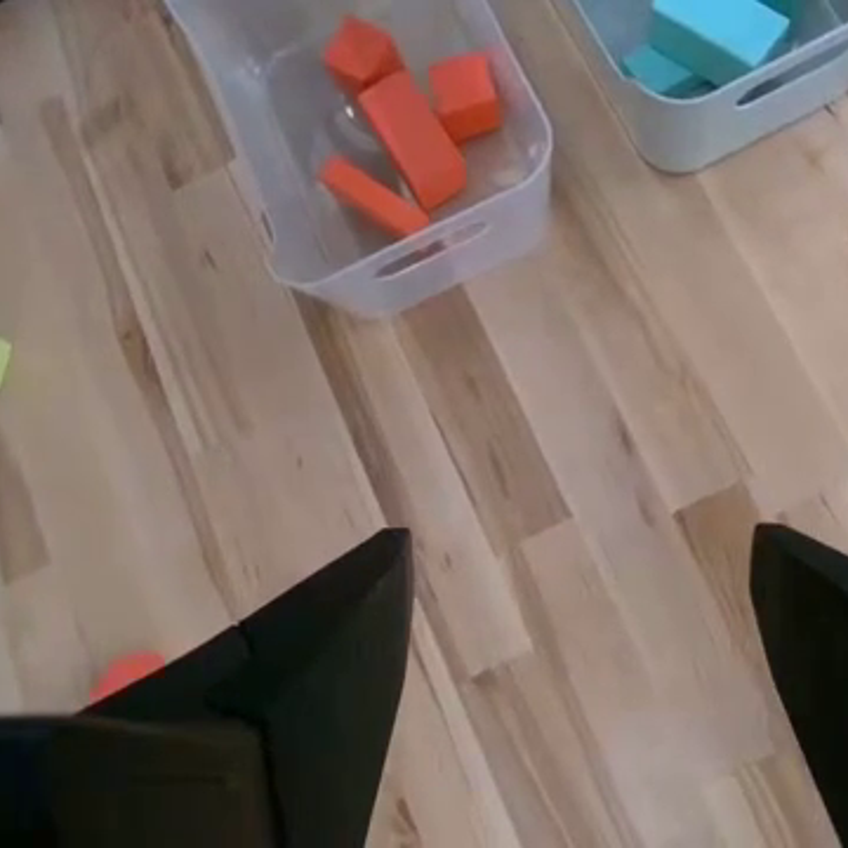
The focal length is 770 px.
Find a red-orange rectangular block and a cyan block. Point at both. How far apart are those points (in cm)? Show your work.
Red-orange rectangular block: at (396, 107), depth: about 39.1 cm
Cyan block: at (717, 36), depth: about 36.2 cm
Offset across the image: about 15.9 cm
Depth offset = 39.1 - 36.2 = 2.9 cm
Total distance = sqrt(offset across the image^2 + depth offset^2) = sqrt(15.9^2 + 2.9^2) = 16.2 cm
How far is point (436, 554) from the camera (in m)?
0.389
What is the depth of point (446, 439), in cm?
39.8
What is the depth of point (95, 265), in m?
0.444
